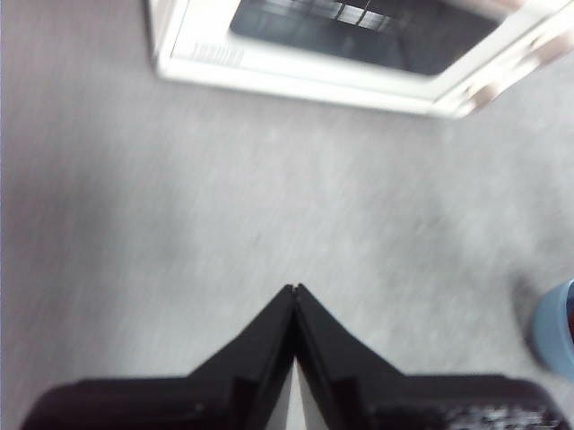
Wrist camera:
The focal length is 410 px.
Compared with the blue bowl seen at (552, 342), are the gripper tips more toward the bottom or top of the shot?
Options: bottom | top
top
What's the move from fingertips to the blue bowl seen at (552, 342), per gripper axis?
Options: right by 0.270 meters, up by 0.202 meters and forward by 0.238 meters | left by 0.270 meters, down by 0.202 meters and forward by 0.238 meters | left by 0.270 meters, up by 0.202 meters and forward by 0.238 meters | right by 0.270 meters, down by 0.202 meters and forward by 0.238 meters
right by 0.270 meters, down by 0.202 meters and forward by 0.238 meters
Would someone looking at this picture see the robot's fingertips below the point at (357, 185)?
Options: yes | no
yes
